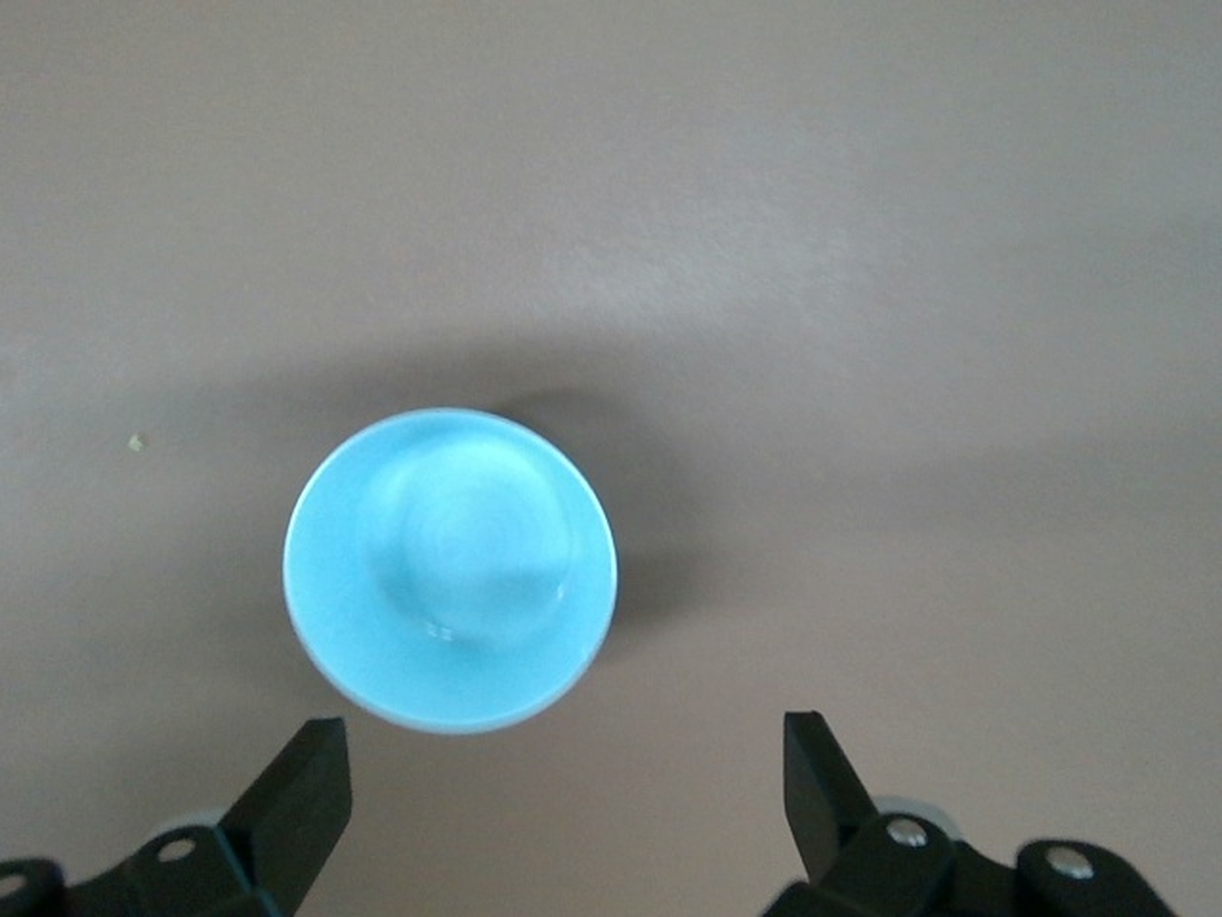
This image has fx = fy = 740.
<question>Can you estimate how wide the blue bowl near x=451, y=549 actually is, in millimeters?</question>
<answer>Approximately 119 mm</answer>
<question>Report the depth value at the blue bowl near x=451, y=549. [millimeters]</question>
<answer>Approximately 308 mm</answer>
